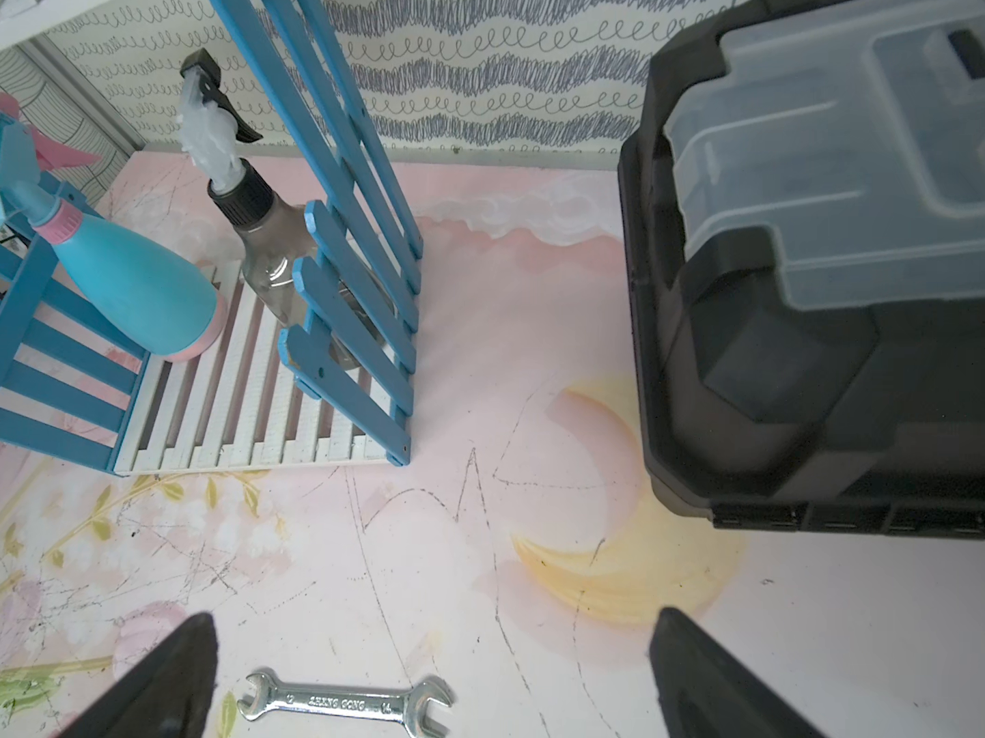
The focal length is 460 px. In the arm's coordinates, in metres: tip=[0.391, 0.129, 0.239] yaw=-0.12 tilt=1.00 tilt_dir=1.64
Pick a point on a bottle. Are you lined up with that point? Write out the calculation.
Bottle: pixel (145, 287)
Going straight down, the gripper lands at: (530, 648)
Error right in the image ≈ -0.284 m
Error up in the image ≈ 0.244 m
Image right, in the arm's axes = (cos(yaw), sin(yaw)) = (cos(-0.12), sin(-0.12)) = (0.993, -0.120)
Image up, in the arm's axes = (-sin(yaw), cos(yaw)) = (0.120, 0.993)
Move = error right × image right + error up × image up = -0.284 × (0.993, -0.120) + 0.244 × (0.120, 0.993) = (-0.253, 0.276) m
New position = tip + move = (0.391, 0.129) + (-0.253, 0.276) = (0.138, 0.405) m
Distance to move = √((-0.253)² + 0.276²) = 0.374 m
Lined up (within 0.02 m)? 0.374 ≥ 0.02, so no
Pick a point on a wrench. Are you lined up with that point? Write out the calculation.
Wrench: pixel (400, 708)
Going straight down, the gripper lands at: (530, 648)
Error right in the image ≈ -0.084 m
Error up in the image ≈ -0.031 m
Image right, in the arm's axes = (cos(yaw), sin(yaw)) = (cos(-0.12), sin(-0.12)) = (0.993, -0.120)
Image up, in the arm's axes = (-sin(yaw), cos(yaw)) = (0.120, 0.993)
Move = error right × image right + error up × image up = -0.084 × (0.993, -0.120) + (-0.031) × (0.120, 0.993) = (-0.087, -0.021) m
New position = tip + move = (0.391, 0.129) + (-0.087, -0.021) = (0.304, 0.108) m
Distance to move = √((-0.087)² + (-0.021)²) = 0.089 m
Lined up (within 0.02 m)? 0.089 ≥ 0.02, so no
